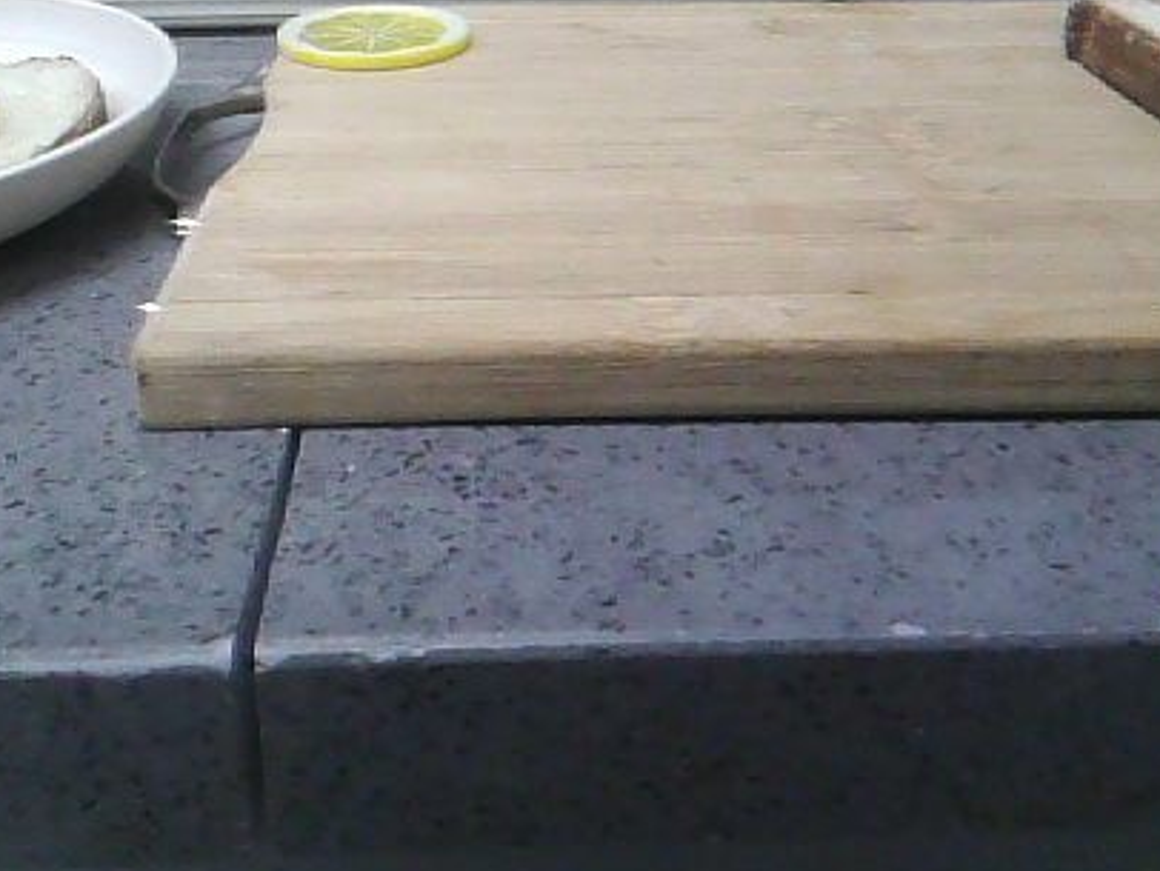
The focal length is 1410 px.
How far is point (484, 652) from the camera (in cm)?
20.7
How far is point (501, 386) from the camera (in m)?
0.26
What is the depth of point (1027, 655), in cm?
21.1
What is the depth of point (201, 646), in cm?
20.4
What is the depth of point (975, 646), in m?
0.21
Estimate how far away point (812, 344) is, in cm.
25.5
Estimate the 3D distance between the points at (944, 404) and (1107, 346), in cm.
3.1
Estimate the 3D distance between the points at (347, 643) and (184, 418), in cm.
6.7
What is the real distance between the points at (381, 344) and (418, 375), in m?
0.009
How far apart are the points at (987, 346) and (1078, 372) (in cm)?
1.8
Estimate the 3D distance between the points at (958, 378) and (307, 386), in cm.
11.9
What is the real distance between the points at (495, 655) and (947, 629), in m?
0.07
